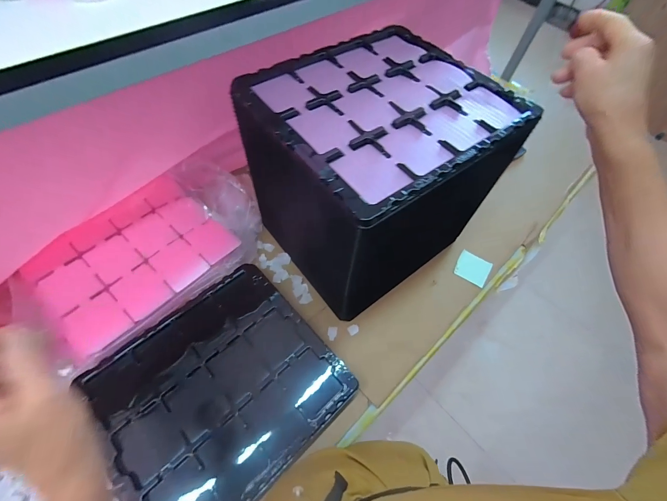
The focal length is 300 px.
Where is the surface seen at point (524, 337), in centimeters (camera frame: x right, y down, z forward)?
(84.6, 38.3, 134.3)

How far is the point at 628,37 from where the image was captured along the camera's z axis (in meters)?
0.294

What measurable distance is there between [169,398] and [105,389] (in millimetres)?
113

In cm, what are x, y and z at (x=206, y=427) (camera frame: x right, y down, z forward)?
(-20.9, 29.1, 49.9)

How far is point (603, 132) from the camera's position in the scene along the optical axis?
0.298 metres

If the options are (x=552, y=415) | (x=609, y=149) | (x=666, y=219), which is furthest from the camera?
(x=552, y=415)

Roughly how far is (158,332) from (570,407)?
149.8 cm

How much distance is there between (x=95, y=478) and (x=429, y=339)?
57.9 centimetres

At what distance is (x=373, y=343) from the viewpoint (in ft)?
2.078

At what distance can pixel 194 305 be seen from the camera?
0.590 m

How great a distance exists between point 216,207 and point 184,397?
0.417 metres

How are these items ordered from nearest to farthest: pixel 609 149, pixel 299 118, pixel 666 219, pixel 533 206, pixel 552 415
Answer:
1. pixel 666 219
2. pixel 609 149
3. pixel 299 118
4. pixel 533 206
5. pixel 552 415

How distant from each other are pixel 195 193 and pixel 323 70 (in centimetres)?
39.6

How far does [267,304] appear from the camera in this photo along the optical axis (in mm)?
606

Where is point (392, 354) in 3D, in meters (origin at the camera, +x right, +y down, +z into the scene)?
(0.123, 0.216, 0.634)

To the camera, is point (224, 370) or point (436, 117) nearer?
point (436, 117)

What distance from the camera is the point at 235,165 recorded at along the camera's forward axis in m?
0.825

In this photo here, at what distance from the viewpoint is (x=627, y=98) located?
0.284 meters

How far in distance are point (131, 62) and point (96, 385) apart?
19.86 inches

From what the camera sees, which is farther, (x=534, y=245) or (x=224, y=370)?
(x=534, y=245)

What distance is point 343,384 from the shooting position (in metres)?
0.534

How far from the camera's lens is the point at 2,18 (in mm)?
339

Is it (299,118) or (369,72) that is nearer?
(299,118)
